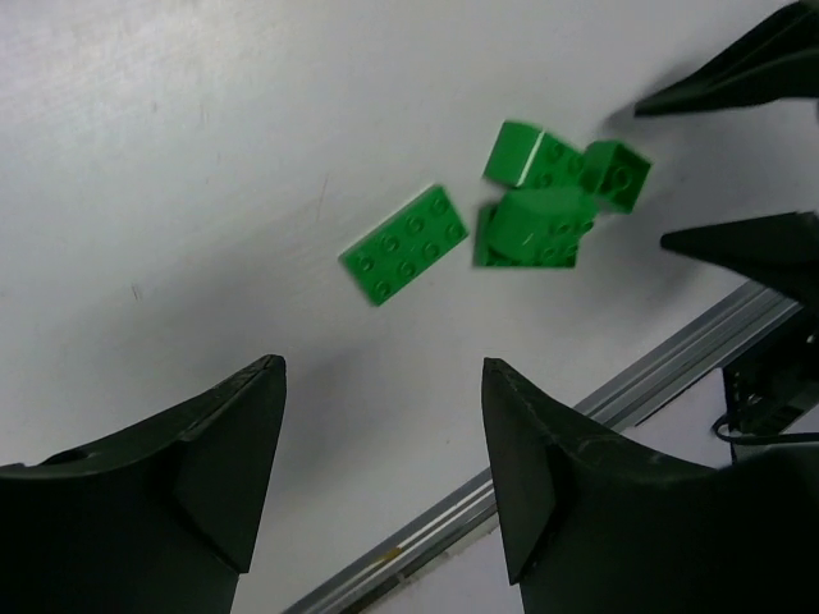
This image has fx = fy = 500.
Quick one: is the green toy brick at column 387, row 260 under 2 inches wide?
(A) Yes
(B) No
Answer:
A
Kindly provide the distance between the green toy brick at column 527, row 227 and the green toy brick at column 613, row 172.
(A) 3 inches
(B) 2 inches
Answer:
A
